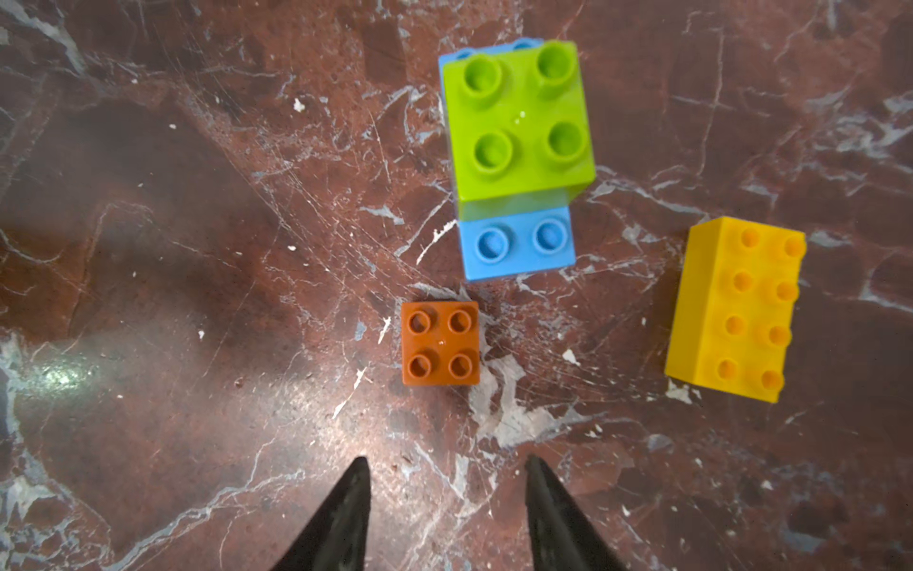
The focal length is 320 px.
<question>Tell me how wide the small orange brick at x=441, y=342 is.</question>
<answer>3.2 centimetres.</answer>
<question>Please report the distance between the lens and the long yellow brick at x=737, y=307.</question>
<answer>12.5 centimetres.</answer>
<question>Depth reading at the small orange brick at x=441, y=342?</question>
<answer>13.0 centimetres.</answer>
